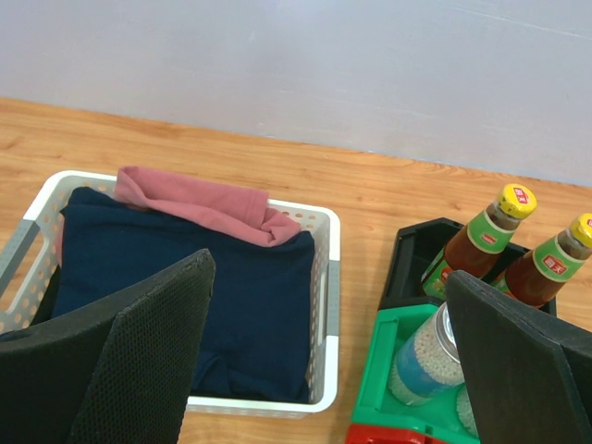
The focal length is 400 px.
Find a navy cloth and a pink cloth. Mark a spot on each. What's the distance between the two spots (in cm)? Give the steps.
Navy cloth: at (122, 242), depth ≈ 38.4 cm
Pink cloth: at (228, 208), depth ≈ 41.4 cm
Gap in the image plane ≈ 10.2 cm
Depth gap = 41.4 − 38.4 = 3.0 cm
Total distance = √(gap in the image plane² + depth gap²) = √(10.2² + 3.0²) = 10.6 cm
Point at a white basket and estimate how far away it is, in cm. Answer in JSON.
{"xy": [315, 217], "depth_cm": 44.4}
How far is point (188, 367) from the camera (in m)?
0.122
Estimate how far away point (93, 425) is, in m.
0.073
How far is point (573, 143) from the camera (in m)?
0.620
